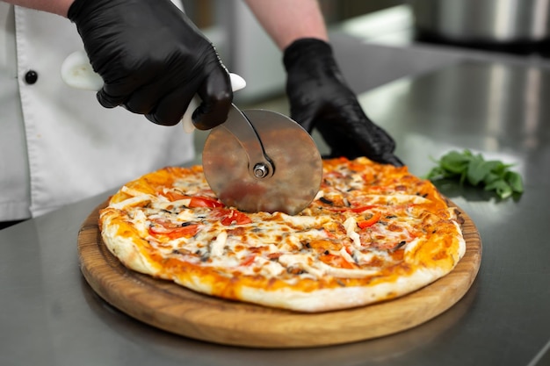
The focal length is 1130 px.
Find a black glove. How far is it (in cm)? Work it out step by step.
Position in the image: (331, 104)
Opposite edges: (287, 47), (395, 165)
Apparent size = √((395 − 287)² + (165 − 47)²) = 160 px
Actual size ≈ 17.0 cm
Distance from the camera = focal length × actual size ÷ apparent size = 1130 × 17.0 ÷ 160 = 120.1 cm
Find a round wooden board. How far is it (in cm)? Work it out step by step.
Position in the image: (261, 318)
Opposite edges: (89, 283), (458, 300)
Apparent size = √((458 − 89)² + (300 − 283)²) = 369 px
Actual size ≈ 28.0 cm
Distance from the camera = focal length × actual size ÷ apparent size = 1130 × 28.0 ÷ 369 = 85.7 cm
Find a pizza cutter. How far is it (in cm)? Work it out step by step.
Position in the image: (242, 151)
Opposite edges: (63, 63), (318, 190)
Apparent size = √((318 − 63)² + (190 − 63)²) = 285 px
Actual size ≈ 25.4 cm
Distance from the camera = focal length × actual size ÷ apparent size = 1130 × 25.4 ÷ 285 = 100.7 cm
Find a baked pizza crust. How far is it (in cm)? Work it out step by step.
Position in the image: (277, 290)
Opposite edges: (103, 237), (448, 271)
Apparent size = √((448 − 103)² + (271 − 237)²) = 347 px
Actual size ≈ 27.2 cm
Distance from the camera = focal length × actual size ÷ apparent size = 1130 × 27.2 ÷ 347 = 88.6 cm
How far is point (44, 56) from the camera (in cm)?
112.6
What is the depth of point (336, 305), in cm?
85.3
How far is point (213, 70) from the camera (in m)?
0.94
